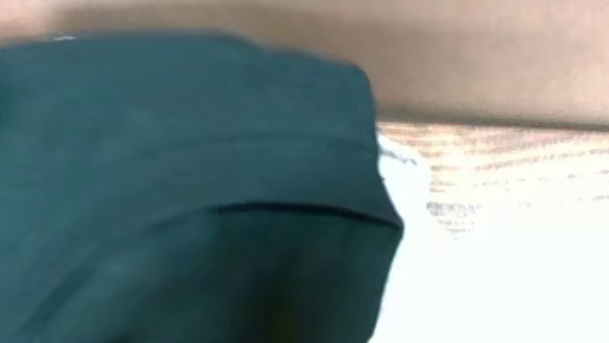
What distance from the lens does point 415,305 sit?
0.225 m

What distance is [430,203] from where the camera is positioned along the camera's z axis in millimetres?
289

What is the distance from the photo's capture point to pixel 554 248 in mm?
268

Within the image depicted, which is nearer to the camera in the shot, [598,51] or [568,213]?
[598,51]

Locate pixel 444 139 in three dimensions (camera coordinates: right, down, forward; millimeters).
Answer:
(78, -17, 300)

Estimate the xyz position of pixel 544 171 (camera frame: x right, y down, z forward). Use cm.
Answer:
(12.7, 0.0, 28.3)

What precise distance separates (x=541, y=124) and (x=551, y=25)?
10.1 cm

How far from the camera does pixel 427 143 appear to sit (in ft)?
0.987

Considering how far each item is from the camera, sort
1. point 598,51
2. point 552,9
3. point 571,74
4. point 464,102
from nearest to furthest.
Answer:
point 552,9 → point 598,51 → point 571,74 → point 464,102

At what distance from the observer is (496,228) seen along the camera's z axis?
277 millimetres

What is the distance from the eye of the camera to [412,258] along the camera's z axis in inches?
9.15

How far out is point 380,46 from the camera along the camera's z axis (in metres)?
0.242

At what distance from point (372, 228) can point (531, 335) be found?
113 millimetres

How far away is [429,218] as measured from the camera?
25.4 cm

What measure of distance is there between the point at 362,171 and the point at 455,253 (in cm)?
9.5

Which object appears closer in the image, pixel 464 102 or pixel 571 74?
pixel 571 74

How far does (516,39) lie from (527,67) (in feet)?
0.086
